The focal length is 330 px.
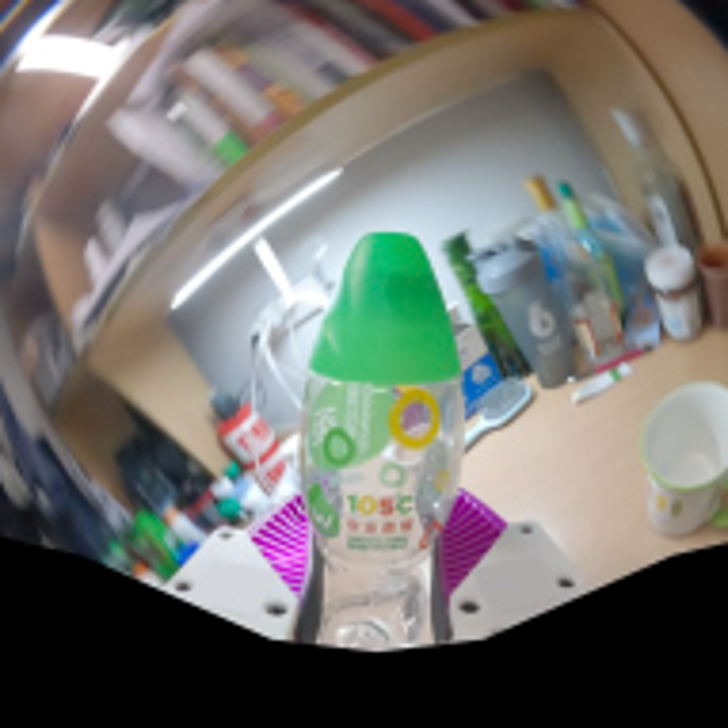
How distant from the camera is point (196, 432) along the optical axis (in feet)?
2.024

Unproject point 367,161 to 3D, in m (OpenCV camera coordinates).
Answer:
(0.004, -0.414, 0.597)

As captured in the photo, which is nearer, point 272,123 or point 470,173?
point 272,123

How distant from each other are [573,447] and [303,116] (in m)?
0.461

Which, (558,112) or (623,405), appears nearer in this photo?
(623,405)

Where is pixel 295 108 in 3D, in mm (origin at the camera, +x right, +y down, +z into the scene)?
(-81, -284, 286)

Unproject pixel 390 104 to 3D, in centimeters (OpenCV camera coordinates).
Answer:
(3.0, -32.2, 32.1)

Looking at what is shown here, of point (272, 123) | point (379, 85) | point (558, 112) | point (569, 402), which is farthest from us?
point (558, 112)

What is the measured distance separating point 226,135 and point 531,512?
55.5 cm

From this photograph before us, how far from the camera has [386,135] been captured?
0.445 m

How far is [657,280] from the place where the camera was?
28.2cm

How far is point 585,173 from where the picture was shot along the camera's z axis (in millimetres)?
518

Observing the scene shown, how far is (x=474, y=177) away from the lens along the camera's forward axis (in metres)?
0.576

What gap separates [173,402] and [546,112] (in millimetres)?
1009

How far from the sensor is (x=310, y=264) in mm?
695

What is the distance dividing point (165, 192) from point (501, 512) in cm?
90.0

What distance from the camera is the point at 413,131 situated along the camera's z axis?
1.831ft

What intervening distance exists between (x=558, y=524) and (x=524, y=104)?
0.765 metres

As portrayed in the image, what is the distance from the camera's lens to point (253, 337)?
26.17 inches

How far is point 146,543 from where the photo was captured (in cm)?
41.2

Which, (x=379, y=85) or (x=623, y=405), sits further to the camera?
(x=623, y=405)

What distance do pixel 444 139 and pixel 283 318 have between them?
1.703 feet

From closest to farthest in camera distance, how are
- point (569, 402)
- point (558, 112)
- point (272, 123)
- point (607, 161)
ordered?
1. point (272, 123)
2. point (569, 402)
3. point (607, 161)
4. point (558, 112)
